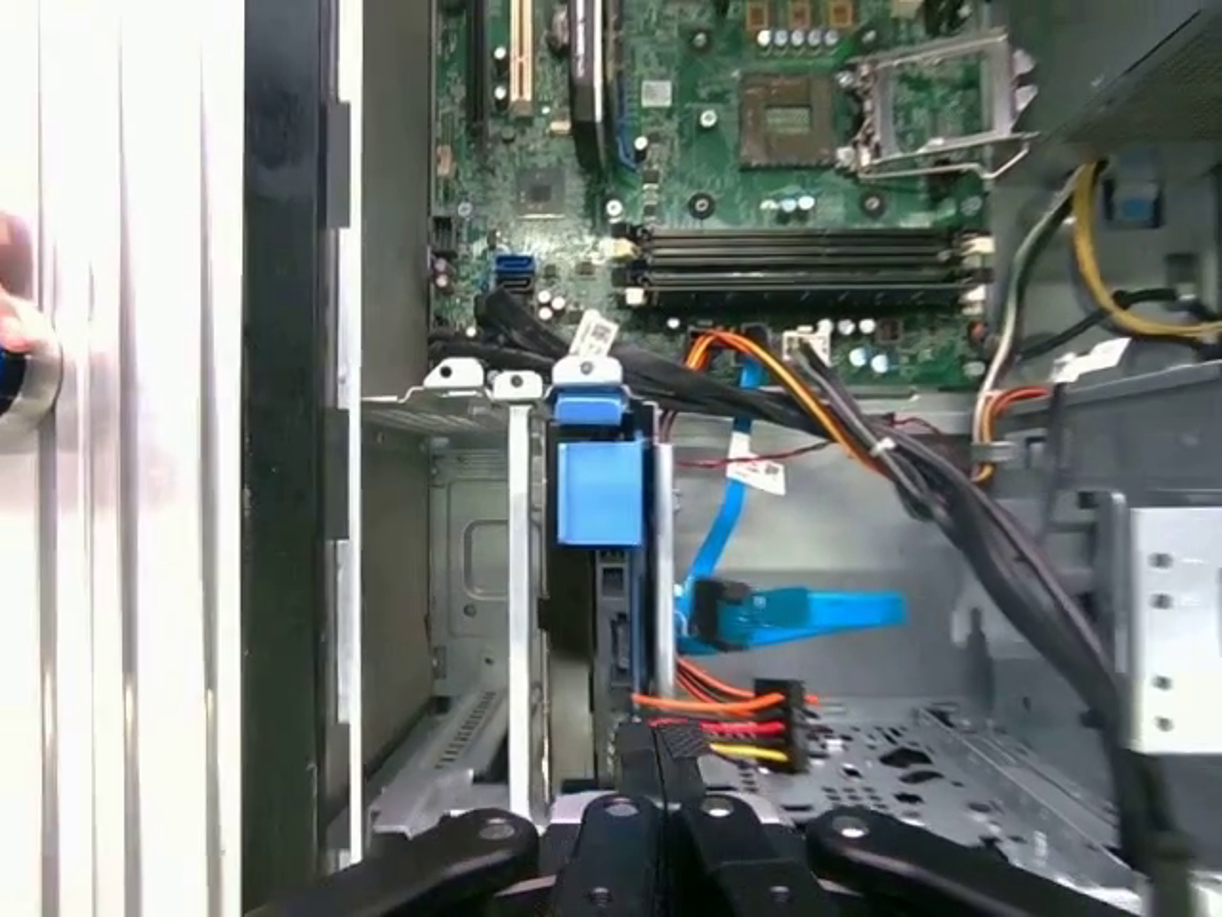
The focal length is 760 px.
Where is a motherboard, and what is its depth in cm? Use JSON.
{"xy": [652, 161], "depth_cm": 33.6}
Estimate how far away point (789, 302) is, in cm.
31.9
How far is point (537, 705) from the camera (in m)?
0.20
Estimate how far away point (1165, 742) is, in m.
0.18
